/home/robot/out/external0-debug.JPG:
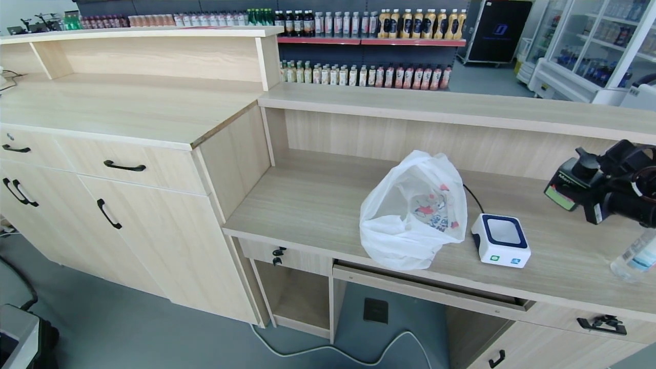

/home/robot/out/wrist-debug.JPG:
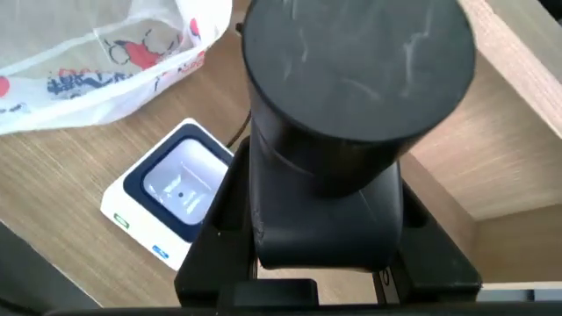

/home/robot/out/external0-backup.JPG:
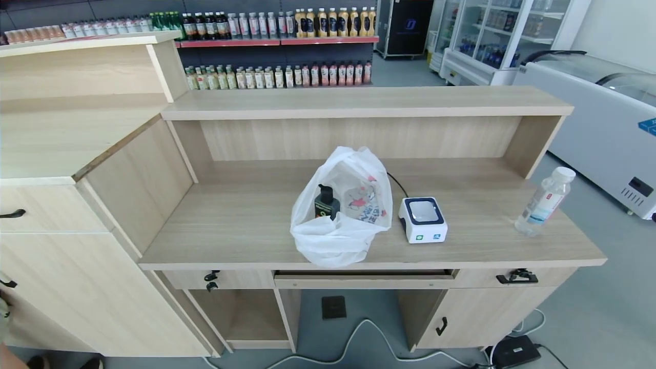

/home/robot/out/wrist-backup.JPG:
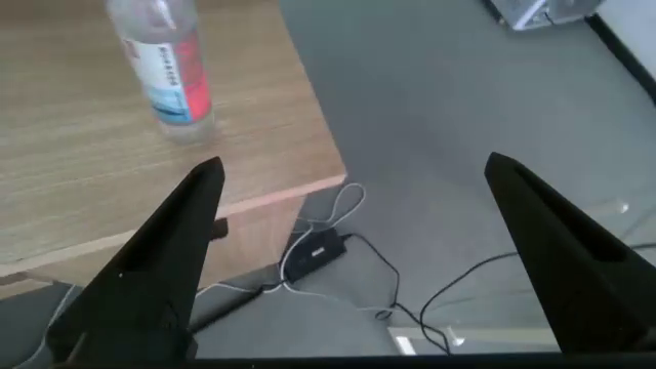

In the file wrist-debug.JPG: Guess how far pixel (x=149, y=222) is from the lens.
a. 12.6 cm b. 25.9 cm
b. 25.9 cm
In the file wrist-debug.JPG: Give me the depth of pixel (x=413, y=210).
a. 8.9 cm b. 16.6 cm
a. 8.9 cm
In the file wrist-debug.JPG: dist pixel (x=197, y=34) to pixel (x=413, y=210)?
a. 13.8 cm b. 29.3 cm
b. 29.3 cm
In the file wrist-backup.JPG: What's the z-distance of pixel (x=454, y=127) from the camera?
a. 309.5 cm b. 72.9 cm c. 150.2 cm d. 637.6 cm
c. 150.2 cm
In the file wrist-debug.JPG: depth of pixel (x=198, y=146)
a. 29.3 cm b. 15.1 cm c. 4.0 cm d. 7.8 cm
a. 29.3 cm
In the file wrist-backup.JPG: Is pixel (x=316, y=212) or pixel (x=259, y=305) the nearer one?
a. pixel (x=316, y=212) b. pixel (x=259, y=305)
b. pixel (x=259, y=305)
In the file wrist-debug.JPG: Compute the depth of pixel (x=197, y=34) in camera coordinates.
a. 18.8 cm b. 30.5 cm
b. 30.5 cm
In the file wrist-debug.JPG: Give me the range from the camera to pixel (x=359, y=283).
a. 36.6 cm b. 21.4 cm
a. 36.6 cm
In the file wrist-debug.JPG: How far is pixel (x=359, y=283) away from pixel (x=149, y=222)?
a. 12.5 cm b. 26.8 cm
b. 26.8 cm
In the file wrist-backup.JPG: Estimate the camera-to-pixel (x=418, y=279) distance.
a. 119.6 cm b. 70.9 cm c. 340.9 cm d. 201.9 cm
a. 119.6 cm
